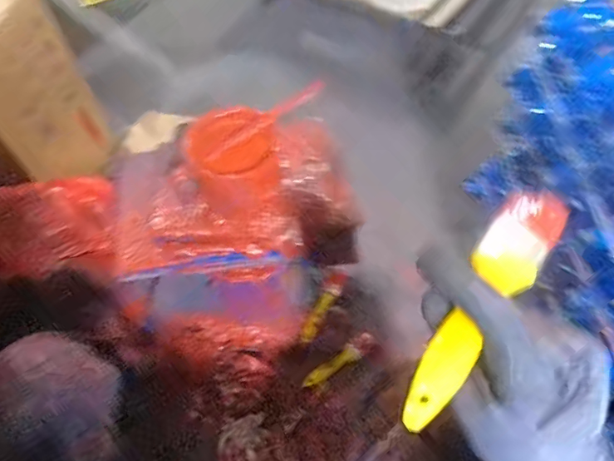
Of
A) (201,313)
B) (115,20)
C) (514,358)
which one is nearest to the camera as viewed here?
(514,358)

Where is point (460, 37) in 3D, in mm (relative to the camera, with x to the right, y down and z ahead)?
(469, -590, 1451)

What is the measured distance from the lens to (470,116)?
1348 millimetres

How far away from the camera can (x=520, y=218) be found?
0.286m

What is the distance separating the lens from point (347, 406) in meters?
0.848

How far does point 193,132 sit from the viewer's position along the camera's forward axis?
28.42 inches

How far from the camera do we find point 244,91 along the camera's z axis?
1827 mm

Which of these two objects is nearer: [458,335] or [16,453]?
[458,335]

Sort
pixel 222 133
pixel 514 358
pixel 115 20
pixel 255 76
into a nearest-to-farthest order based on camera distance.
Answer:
pixel 514 358
pixel 222 133
pixel 255 76
pixel 115 20

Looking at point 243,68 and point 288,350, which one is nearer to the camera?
point 288,350

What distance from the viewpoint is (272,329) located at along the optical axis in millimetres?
883

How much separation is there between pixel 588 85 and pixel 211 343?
736 mm

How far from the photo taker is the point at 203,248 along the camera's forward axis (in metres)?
0.722

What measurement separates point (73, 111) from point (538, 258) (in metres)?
1.149

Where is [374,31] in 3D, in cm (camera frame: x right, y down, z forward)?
(23.7, -70.9, 166.7)

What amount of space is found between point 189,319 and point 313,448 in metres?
0.330

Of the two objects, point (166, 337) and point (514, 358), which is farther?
point (166, 337)

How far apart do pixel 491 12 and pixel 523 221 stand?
1.425m

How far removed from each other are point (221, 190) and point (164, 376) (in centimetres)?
43.8

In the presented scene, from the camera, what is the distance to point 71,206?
0.813 metres

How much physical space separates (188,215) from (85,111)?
63.6cm

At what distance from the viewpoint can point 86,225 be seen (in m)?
0.835

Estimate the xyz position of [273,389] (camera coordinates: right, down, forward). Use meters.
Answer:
(-0.062, 0.291, 0.850)
